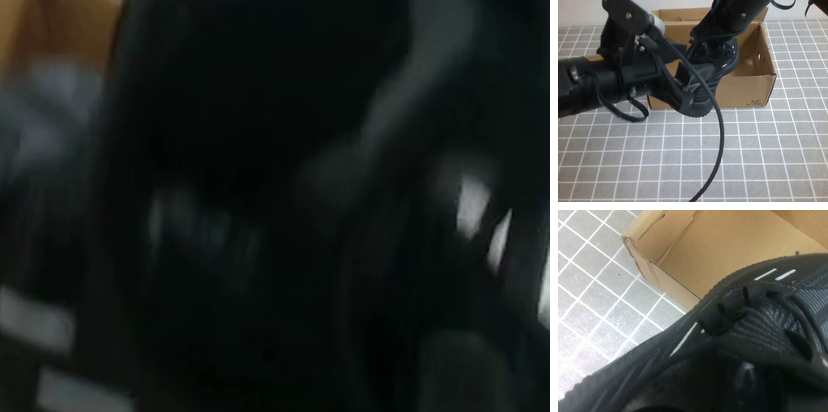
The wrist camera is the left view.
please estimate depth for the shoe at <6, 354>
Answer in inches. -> Roughly 8.3 in.
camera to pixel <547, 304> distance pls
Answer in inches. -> Roughly 20.8 in.
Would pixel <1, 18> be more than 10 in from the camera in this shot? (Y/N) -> Y.
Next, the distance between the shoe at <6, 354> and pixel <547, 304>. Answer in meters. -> Roughly 0.357 m.
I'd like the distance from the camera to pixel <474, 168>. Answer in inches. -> Roughly 4.8 in.
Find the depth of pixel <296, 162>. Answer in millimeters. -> Roughly 173 mm.
